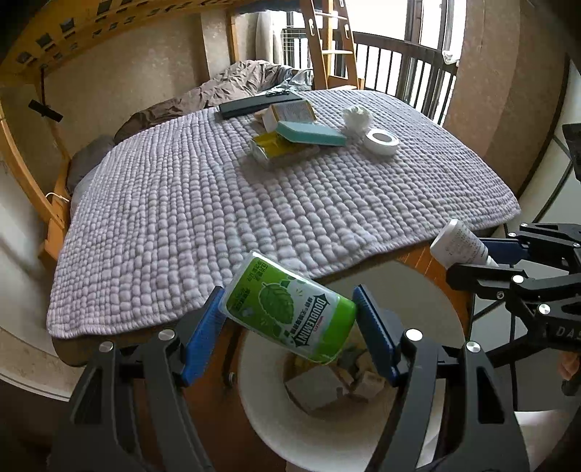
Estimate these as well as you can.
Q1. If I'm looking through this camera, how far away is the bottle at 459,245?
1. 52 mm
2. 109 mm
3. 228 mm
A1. 2. 109 mm

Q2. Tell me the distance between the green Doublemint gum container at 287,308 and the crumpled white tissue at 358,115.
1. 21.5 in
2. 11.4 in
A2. 2. 11.4 in

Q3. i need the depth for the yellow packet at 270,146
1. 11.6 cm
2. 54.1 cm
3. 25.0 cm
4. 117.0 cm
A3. 3. 25.0 cm

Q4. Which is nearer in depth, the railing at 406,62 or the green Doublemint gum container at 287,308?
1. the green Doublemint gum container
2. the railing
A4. 1. the green Doublemint gum container

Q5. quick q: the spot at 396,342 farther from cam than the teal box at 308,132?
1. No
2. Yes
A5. 1. No

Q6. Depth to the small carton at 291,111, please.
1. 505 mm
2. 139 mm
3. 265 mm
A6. 3. 265 mm

